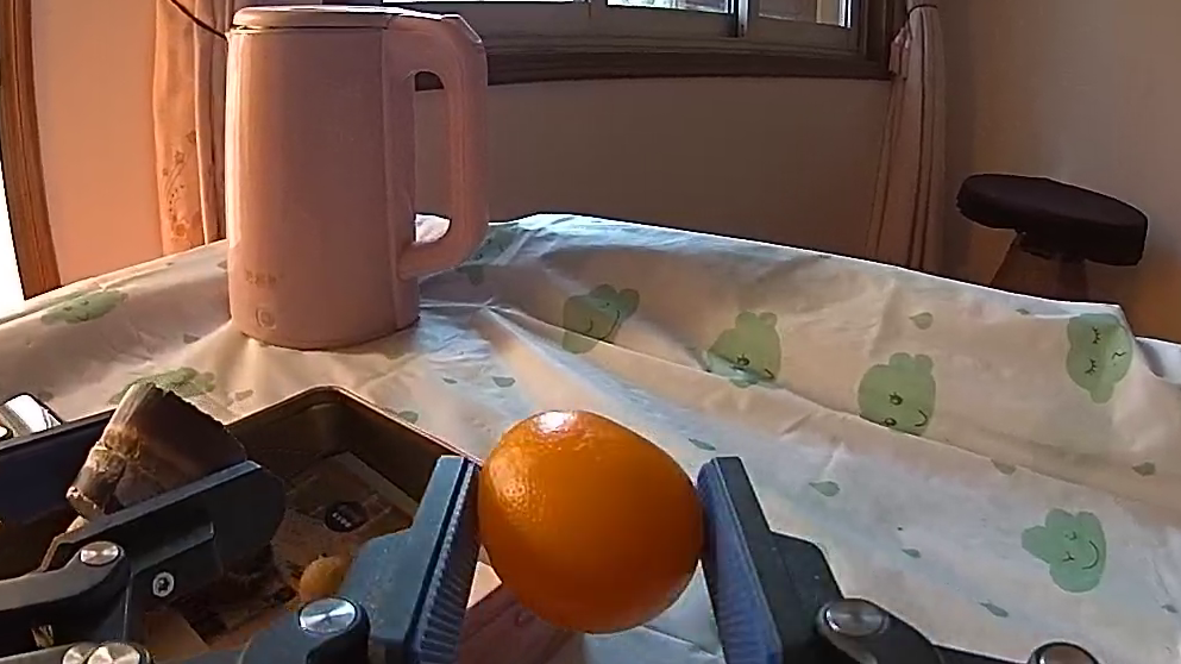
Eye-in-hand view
Q1. Imagine looking back at the camera from the far side of the scene. Would the dark stool at (1066, 226) be on your left or right compared to the orange at (584, 511)?
A: left B: right
A1. A

Q2. If the camera were pointing due north, would the orange at (584, 511) be east or west of the dark stool at (1066, 226)?
A: east B: west
A2. B

Q3. If the camera moved only as far as the dark stool at (1066, 226) is away, would it still fall short of the orange at (584, 511)?
A: yes B: no
A3. B

Q4. Dragging both straight at the camera, does the orange at (584, 511) reach it after the dark stool at (1066, 226)?
A: yes B: no
A4. B

